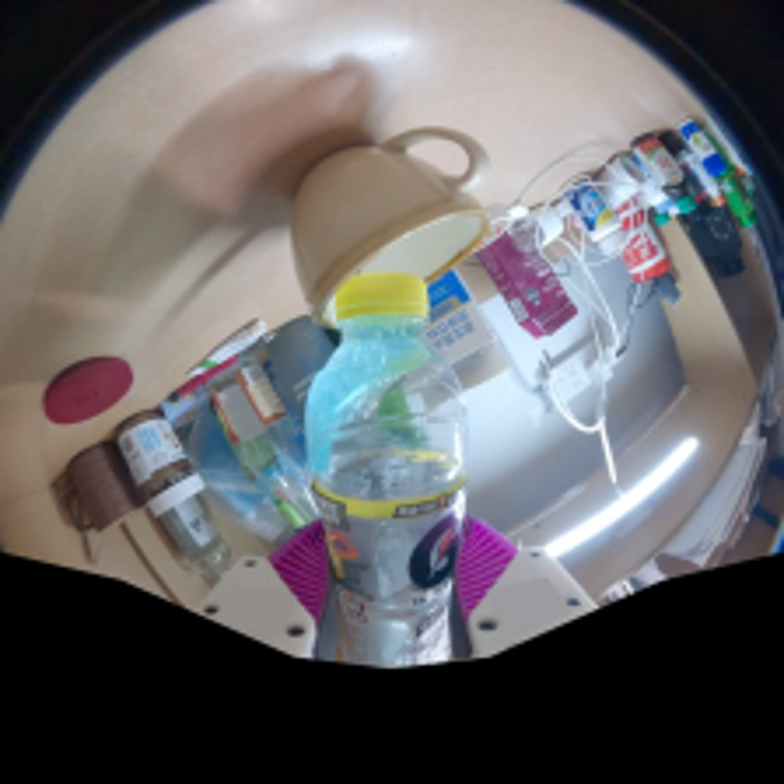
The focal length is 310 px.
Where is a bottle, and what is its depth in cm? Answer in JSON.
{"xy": [386, 421], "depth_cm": 8.9}
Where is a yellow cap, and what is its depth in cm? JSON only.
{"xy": [372, 292], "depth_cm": 9.7}
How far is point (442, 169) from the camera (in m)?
0.182
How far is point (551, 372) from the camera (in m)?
0.590
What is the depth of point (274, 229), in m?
0.160
